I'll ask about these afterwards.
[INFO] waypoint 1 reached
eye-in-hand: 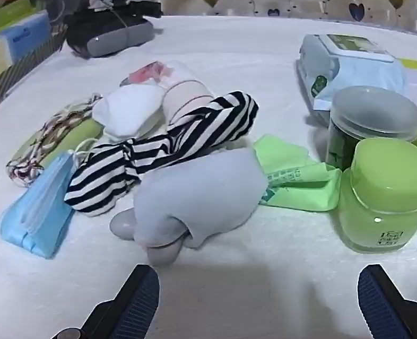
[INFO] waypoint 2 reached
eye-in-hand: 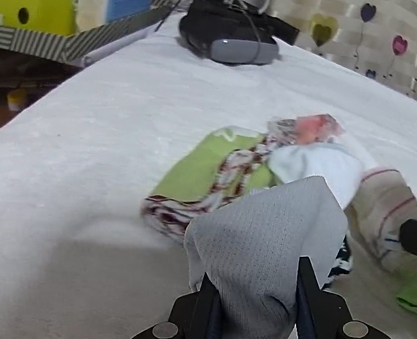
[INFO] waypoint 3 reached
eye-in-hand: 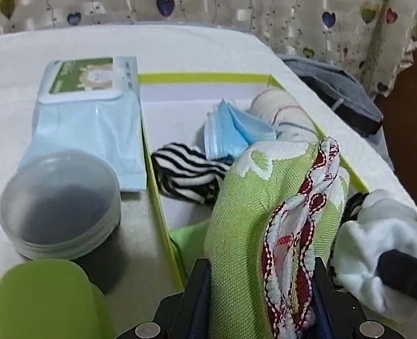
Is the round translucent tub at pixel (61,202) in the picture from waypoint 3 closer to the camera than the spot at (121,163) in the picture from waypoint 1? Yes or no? yes
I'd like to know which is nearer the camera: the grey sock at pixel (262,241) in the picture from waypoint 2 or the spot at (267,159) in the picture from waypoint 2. the grey sock at pixel (262,241) in the picture from waypoint 2
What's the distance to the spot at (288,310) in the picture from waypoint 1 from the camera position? 0.163 m
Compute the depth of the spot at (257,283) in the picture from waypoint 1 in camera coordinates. 0.179 m
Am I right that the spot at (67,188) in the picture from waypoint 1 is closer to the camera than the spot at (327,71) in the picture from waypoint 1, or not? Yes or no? yes
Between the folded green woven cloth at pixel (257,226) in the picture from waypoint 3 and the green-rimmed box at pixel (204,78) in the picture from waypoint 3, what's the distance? 0.252 m
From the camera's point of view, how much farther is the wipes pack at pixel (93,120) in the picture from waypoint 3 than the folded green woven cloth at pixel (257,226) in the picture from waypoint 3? 0.095 m
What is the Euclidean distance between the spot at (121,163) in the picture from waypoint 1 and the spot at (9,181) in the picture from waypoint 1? 0.136 m
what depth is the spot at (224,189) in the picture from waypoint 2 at 0.184 m
